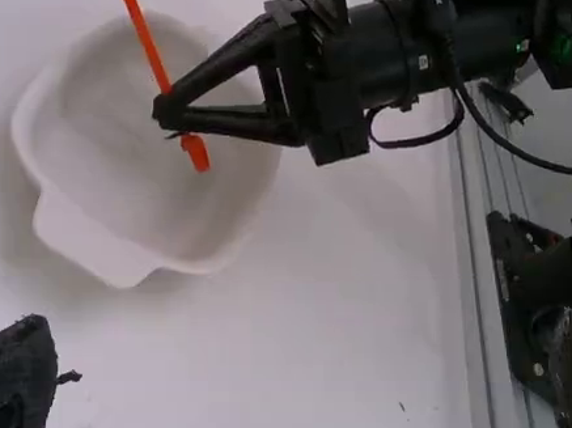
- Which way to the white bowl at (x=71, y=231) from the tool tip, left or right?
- Left
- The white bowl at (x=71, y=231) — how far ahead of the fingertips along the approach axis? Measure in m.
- 0.123 m
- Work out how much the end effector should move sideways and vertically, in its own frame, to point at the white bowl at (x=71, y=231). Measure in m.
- Left: 0.106 m / down: 0.061 m
